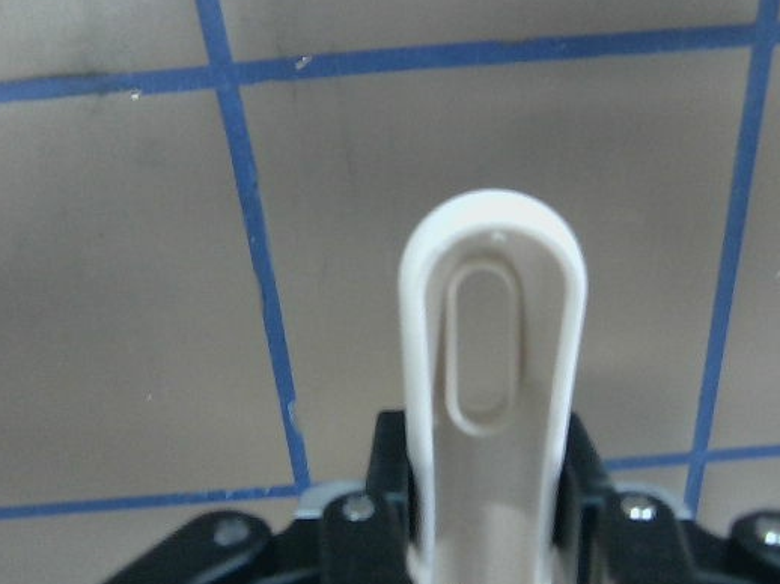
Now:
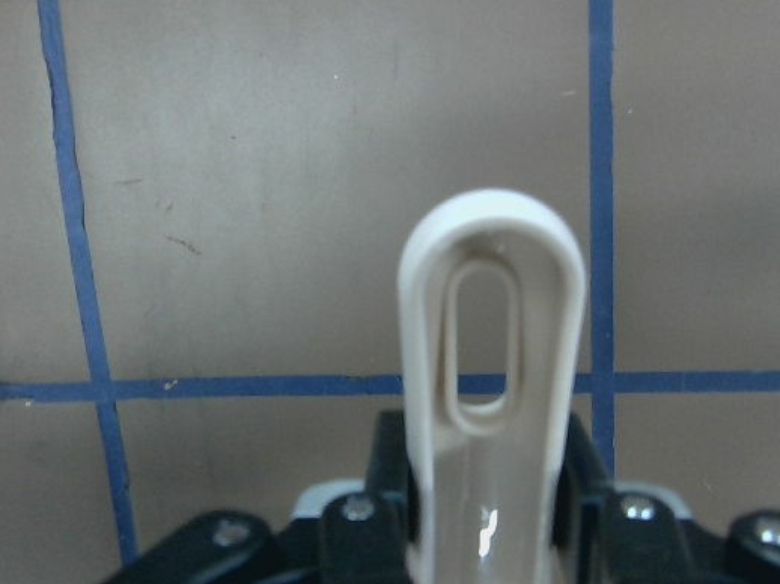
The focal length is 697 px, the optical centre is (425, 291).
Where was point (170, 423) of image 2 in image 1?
[305, 108]
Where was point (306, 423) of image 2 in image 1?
[454, 99]
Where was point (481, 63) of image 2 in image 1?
out of view
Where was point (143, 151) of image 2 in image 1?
out of view
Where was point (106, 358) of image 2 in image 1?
[225, 35]
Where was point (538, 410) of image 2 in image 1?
moved
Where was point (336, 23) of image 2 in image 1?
out of view
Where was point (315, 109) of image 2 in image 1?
out of view
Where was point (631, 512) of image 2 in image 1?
on the gripper
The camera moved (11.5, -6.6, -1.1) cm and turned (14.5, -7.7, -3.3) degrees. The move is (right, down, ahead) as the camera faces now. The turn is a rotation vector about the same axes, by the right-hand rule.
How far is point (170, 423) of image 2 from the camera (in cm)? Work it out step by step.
In image 1: (305, 108)
Lens distortion: small
With the camera's turn undone = (305, 108) rotated by (-14.5, 7.7, 3.3) degrees = (408, 286)
Parallax in x = 408 - 170 = 238 px
Pixels from centre = 408 - 425 = -17 px
Depth = (focal length × move right - pixels from centre × move ahead) / parallax = (697 × 11.5 - (-17) × (-1.1)) / 238 = (8015.5 - 18.7) / 238 = 7996.8 / 238 = 33.6 cm
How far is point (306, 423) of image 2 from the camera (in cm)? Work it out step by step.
In image 1: (454, 99)
Lens distortion: small
With the camera's turn undone = (454, 99) rotated by (-14.5, 7.7, 3.3) degrees = (552, 283)
Parallax in x = 552 - 306 = 246 px
Pixels from centre = 552 - 425 = 127 px
Depth = (focal length × move right - pixels from centre × move ahead) / parallax = (697 × 11.5 - 127 × (-1.1)) / 246 = (8015.5 - (-139.7)) / 246 = 8155.2 / 246 = 33.2 cm
